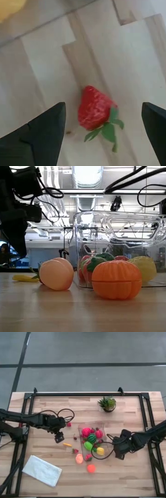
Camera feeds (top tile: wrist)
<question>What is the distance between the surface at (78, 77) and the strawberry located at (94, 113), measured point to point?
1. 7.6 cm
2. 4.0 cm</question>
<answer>2.</answer>
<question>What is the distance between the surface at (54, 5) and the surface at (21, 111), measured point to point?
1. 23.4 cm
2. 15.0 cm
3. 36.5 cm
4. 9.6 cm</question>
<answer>4.</answer>
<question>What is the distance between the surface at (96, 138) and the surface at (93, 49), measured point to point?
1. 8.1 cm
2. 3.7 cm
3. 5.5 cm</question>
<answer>1.</answer>
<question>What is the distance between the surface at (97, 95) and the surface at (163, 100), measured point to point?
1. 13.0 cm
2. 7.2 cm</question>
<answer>2.</answer>
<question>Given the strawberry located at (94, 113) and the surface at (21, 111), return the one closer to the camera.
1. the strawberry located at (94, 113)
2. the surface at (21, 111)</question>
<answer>1.</answer>
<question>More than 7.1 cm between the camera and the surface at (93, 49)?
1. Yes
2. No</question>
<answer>1.</answer>
